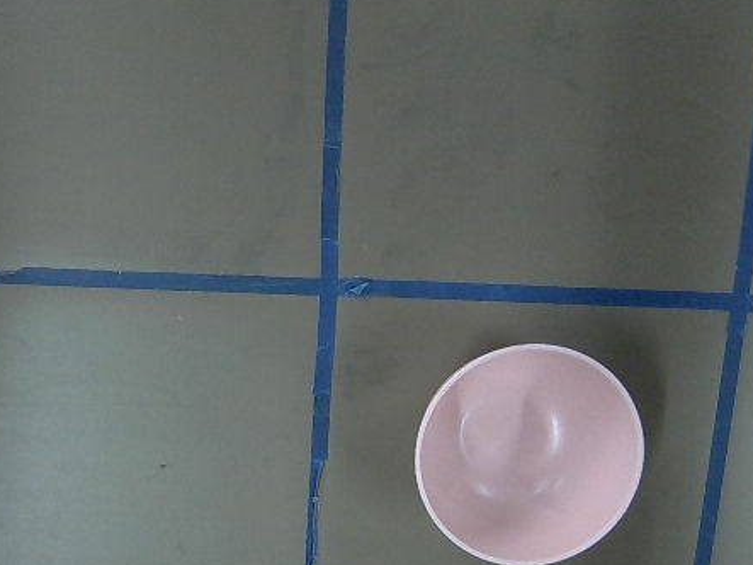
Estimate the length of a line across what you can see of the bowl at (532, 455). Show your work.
Real size: about 11.9 cm
Edges: (503, 348), (556, 562)
Size in the image = sqrt((556 - 503)^2 + (562 - 348)^2) = 220 px
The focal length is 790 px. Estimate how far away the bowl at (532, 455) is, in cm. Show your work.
Depth = focal length * real size / size in the image = 790 * 11.9 / 220 = 42.7 cm
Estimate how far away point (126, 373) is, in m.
0.455
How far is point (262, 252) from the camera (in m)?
0.443
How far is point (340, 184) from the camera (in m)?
0.437
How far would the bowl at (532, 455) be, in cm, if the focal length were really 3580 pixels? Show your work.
Depth = focal length * real size / size in the image = 3580 * 11.9 / 220 = 193.6 cm
